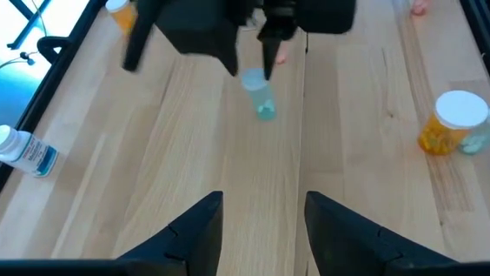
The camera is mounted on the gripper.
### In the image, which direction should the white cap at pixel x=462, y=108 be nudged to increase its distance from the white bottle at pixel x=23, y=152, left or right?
right

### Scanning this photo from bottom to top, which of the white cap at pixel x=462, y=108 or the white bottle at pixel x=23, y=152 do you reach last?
the white cap

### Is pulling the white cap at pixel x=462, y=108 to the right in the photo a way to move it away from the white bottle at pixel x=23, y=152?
yes

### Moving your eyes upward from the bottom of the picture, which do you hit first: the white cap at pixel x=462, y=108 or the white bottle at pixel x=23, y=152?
the white bottle

